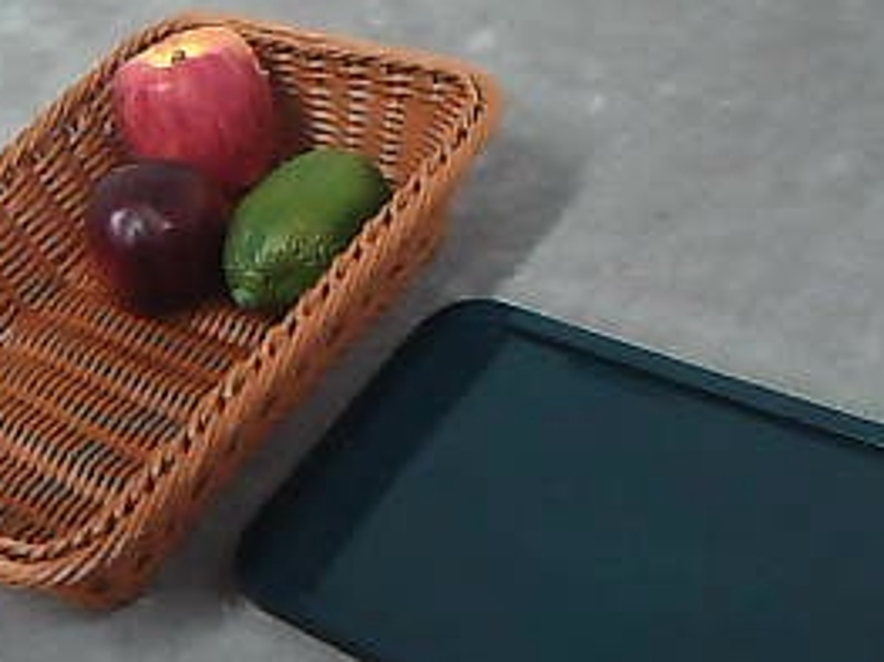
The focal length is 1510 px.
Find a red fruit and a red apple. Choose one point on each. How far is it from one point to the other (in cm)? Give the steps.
Red fruit: at (156, 220), depth ~ 59.1 cm
Red apple: at (193, 102), depth ~ 62.4 cm
Gap in the image plane ~ 5.3 cm
Depth gap = 62.4 - 59.1 = 3.3 cm
Straight-line distance = sqrt(gap in the image plane**2 + depth gap**2) = sqrt(5.3**2 + 3.3**2) = 6.2 cm
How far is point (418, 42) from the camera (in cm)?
75.4
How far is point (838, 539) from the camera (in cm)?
49.2
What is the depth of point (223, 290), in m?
0.621
